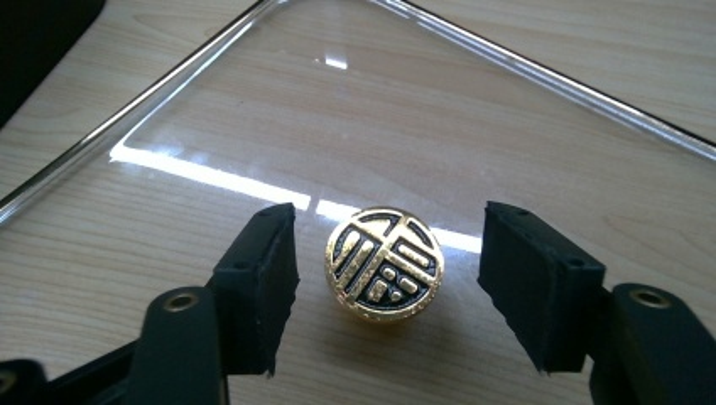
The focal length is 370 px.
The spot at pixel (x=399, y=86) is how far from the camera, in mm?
The depth is 169 mm.
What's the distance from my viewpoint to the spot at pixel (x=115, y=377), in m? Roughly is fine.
The spot at pixel (x=115, y=377) sits about 0.06 m away.
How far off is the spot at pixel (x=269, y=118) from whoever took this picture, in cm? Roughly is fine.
Close to 16 cm.
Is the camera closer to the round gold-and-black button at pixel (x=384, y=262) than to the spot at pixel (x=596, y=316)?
no
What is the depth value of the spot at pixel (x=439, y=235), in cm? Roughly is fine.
The spot at pixel (x=439, y=235) sits about 14 cm away.
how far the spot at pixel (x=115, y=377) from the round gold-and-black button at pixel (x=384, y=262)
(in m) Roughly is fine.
Looks like 0.07 m.
